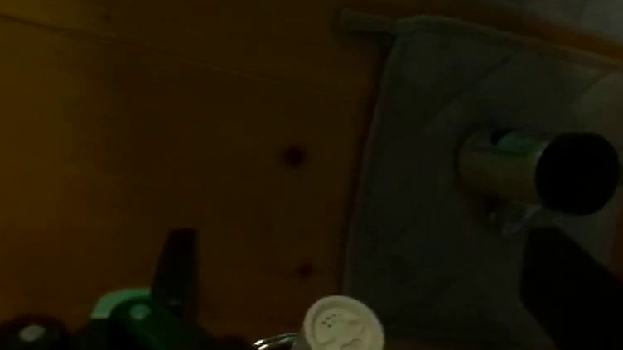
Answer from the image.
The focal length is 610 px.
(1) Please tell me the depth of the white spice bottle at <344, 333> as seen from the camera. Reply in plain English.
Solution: The white spice bottle at <344, 333> lies at roughly 30.6 cm from the camera.
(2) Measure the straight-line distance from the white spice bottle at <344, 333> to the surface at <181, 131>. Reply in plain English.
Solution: The direct distance between the white spice bottle at <344, 333> and the surface at <181, 131> works out to 14.7 cm.
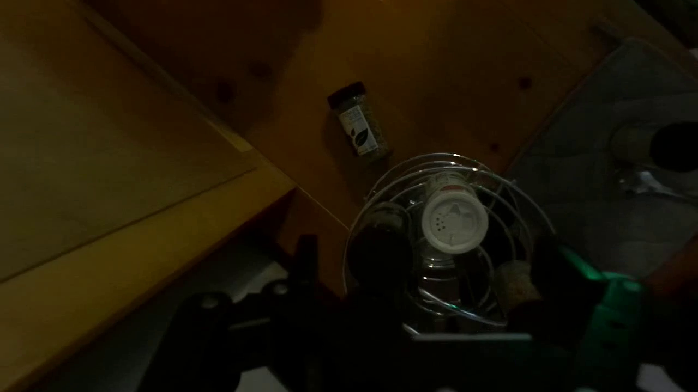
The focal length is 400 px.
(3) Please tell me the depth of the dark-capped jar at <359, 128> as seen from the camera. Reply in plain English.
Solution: The dark-capped jar at <359, 128> lies at roughly 44.3 cm from the camera.
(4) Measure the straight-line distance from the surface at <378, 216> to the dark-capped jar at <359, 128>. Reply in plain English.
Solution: The direct distance between the surface at <378, 216> and the dark-capped jar at <359, 128> works out to 17.9 cm.
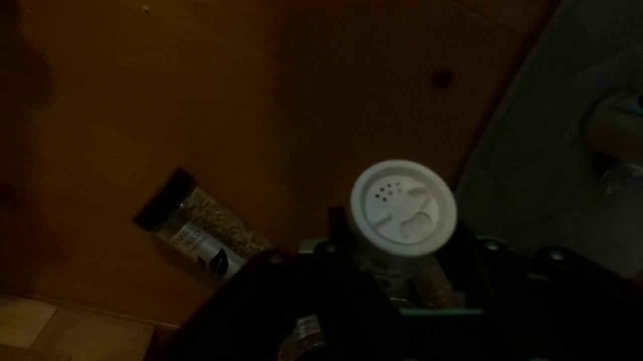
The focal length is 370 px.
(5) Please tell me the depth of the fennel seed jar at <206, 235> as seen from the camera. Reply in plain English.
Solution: The fennel seed jar at <206, 235> lies at roughly 22.9 cm from the camera.
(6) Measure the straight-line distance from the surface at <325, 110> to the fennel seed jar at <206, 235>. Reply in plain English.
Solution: The direct distance between the surface at <325, 110> and the fennel seed jar at <206, 235> works out to 11.2 cm.
